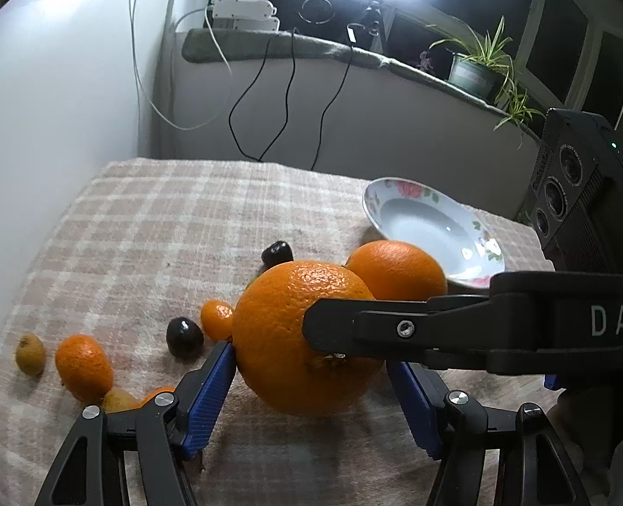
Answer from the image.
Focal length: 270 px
Please verify whether the lens is less than 7in from pixel (259, 382). True or false?
=> true
is pixel (345, 285) closer than 1.9in to the camera
True or false?
=> false
is pixel (493, 117) behind pixel (457, 355) depth-wise
True or false?
=> true
Camera-to-pixel (396, 296) range? No need to be exact.
=> around 6in
Which has the larger depth value, pixel (444, 282) or pixel (210, 195)?
=> pixel (210, 195)
